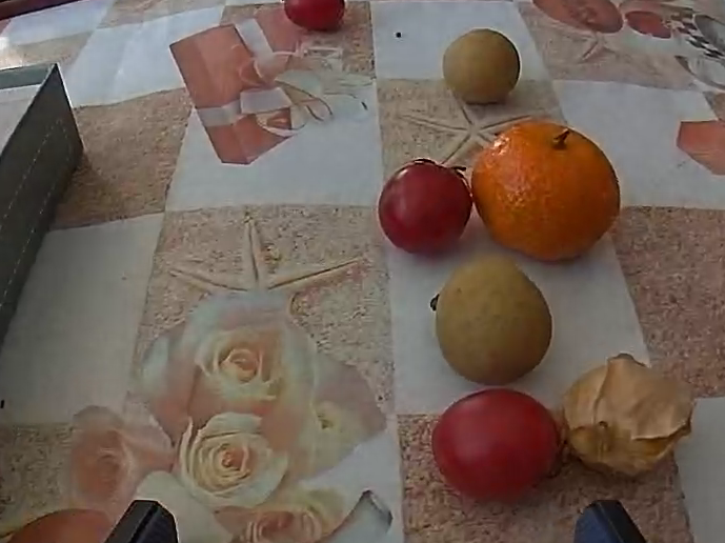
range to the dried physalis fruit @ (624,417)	0.116m
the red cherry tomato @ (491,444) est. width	0.023m
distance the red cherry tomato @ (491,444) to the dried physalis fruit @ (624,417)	0.026m
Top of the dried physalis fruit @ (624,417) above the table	0.022m
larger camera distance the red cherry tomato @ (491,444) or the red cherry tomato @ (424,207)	the red cherry tomato @ (424,207)
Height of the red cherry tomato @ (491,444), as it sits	0.019m
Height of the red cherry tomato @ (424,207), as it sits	0.020m
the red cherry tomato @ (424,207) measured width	0.023m
